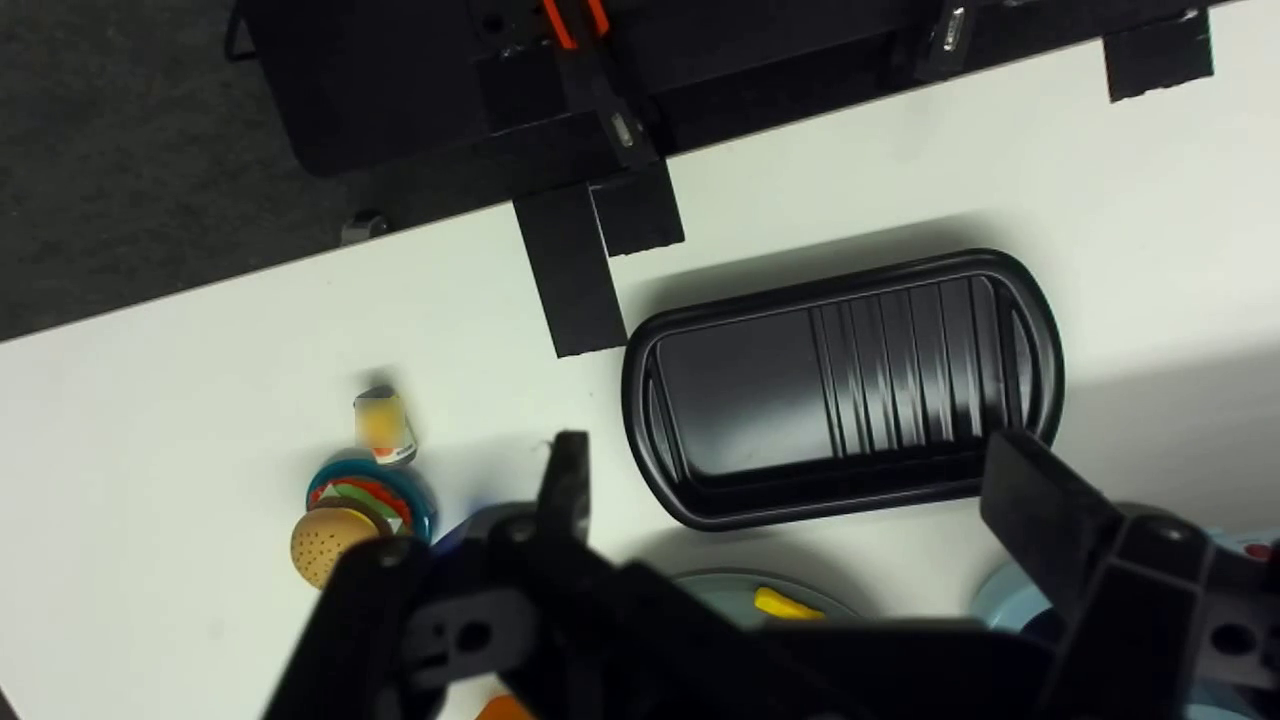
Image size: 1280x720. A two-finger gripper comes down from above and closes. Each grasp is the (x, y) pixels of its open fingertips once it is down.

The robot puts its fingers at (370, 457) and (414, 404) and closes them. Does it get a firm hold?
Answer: No

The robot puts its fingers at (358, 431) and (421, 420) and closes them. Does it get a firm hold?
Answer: Yes

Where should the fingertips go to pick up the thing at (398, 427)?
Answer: [[353, 427], [429, 428]]

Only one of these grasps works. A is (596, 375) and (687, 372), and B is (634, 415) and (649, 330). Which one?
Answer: A

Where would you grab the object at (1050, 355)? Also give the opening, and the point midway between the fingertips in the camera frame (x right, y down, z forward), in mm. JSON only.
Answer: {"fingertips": [[748, 251], [773, 341]], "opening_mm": 60, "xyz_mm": [74, -40, 456]}

